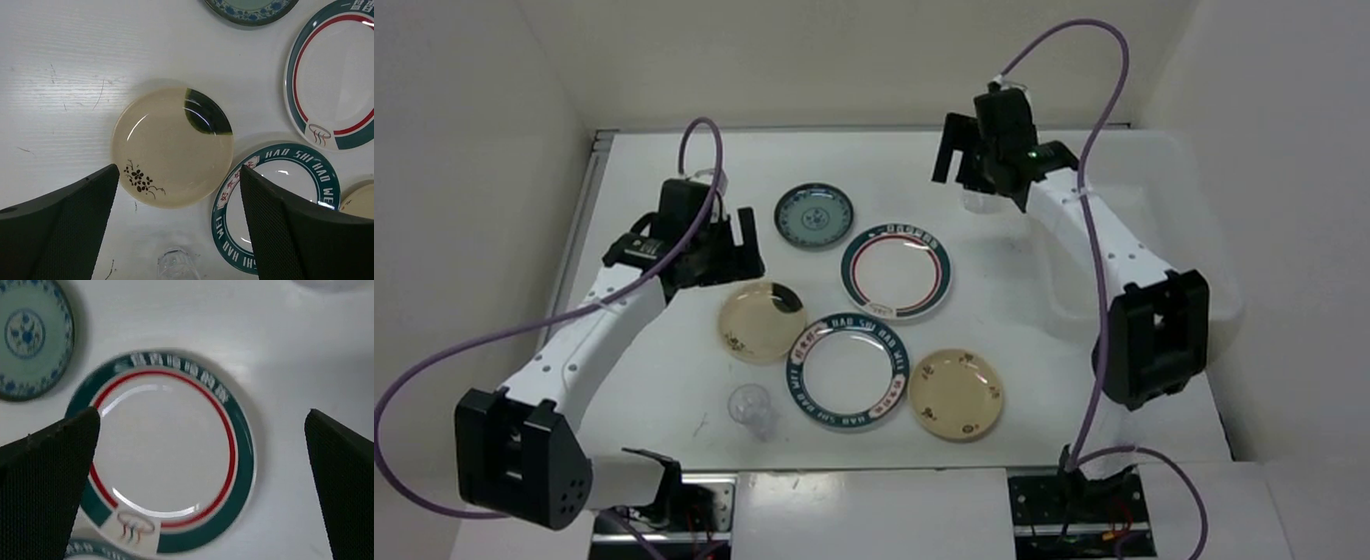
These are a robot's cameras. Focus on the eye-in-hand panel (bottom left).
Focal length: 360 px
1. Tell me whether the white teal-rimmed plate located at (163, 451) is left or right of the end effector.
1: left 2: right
1
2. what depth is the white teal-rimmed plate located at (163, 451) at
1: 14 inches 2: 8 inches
1
